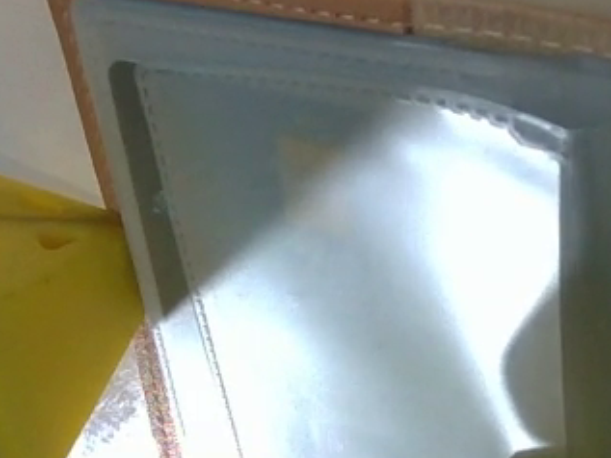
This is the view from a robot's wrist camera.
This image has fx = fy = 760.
* **point (118,91) camera range:** 3.9 inches
* **depth reading for point (276,74):** 3.2 inches
* **straight-line distance point (525,162) to point (118,91):** 2.3 inches
* **estimated depth of point (525,162):** 2.5 inches
* **point (426,114) vs point (401,393) nearer:** point (426,114)
* **point (290,37) observed depth:** 3.1 inches
* **depth of point (480,235):** 2.8 inches
